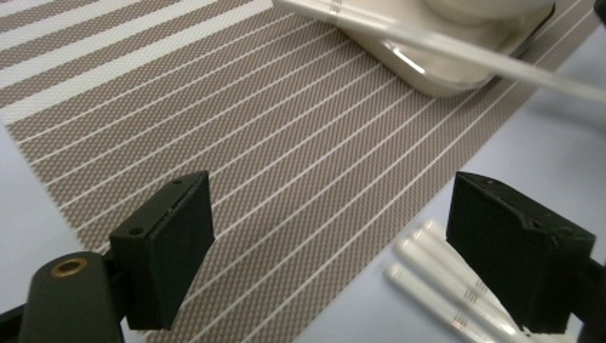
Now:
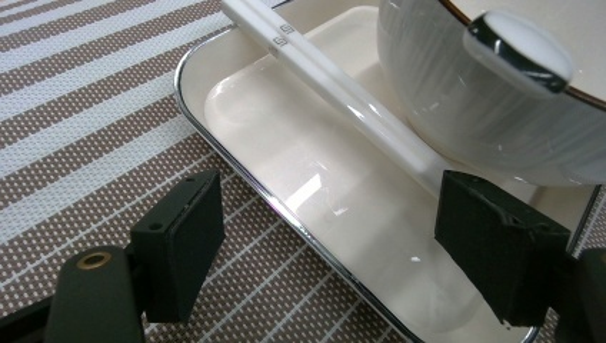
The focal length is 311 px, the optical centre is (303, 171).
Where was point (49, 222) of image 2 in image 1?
[223, 30]
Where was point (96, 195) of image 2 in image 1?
[244, 21]
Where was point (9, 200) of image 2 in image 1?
[199, 20]
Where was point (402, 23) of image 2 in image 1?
out of view
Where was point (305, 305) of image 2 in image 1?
[363, 77]
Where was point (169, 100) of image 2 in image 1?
out of view
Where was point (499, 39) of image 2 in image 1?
out of view
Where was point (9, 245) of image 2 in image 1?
[206, 38]
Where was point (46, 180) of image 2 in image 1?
[216, 13]
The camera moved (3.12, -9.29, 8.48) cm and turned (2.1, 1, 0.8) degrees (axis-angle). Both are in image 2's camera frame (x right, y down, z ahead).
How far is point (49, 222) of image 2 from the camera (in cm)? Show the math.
In image 1: (223, 30)
Lens distortion: small
Corrected for the turn = (223, 30) rotated by (-2.1, -1, -0.8) degrees = (217, 44)
Disparity in y = 44 − 222 = -178 px
Pixels from centre = 44 − 171 = -127 px
Depth = (focal length × move down − pixels from centre × move ahead) / disparity = (311 × (-9.29) − (-127) × 8.48) / (-178) = (-2889.19 − (-1076.96)) / (-178) = -1812.23 / (-178) = 10.2 cm
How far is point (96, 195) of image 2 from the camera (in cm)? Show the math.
In image 1: (244, 21)
Lens distortion: small
Corrected for the turn = (244, 21) rotated by (-2.1, -1, -0.8) degrees = (237, 35)
Disparity in y = 35 − 195 = -160 px
Pixels from centre = 35 − 171 = -136 px
Depth = (focal length × move down − pixels from centre × move ahead) / disparity = (311 × (-9.29) − (-136) × 8.48) / (-160) = (-2889.19 − (-1153.28)) / (-160) = -1735.91 / (-160) = 10.8 cm
